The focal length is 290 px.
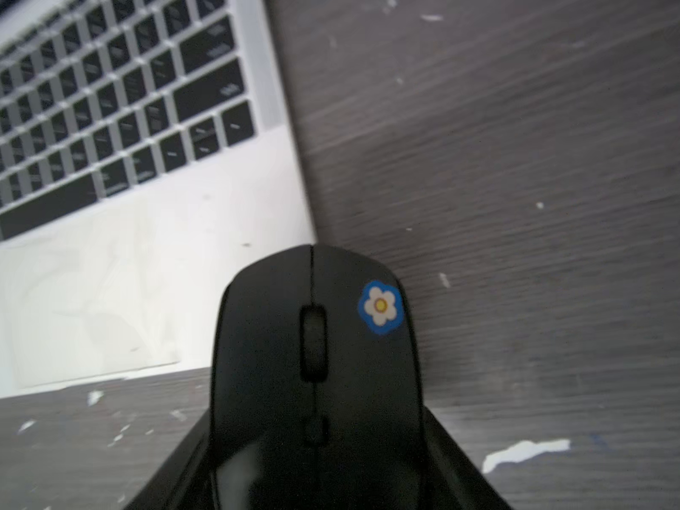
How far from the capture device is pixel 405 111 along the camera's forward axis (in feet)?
0.396

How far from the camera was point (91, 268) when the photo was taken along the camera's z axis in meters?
0.156

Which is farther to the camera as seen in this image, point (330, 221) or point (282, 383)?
point (330, 221)

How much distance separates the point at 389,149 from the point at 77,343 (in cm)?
20.6

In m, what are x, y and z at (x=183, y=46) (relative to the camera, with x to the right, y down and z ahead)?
(-0.076, -0.094, 0.133)

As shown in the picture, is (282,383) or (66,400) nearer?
(282,383)

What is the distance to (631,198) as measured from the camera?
4.23 inches

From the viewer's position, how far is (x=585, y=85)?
0.108m

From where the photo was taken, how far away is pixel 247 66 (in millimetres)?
127

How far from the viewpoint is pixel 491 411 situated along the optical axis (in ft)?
0.399

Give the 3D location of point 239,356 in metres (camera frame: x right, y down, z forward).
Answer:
(-0.025, 0.023, 0.069)

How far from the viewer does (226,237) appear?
13.6cm

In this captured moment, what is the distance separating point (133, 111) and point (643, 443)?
0.257m

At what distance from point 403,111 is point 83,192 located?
6.90 inches

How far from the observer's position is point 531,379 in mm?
118

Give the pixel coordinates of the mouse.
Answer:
[314,344]

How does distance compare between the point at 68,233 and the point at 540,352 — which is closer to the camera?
the point at 540,352

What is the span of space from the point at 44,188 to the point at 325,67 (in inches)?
6.96
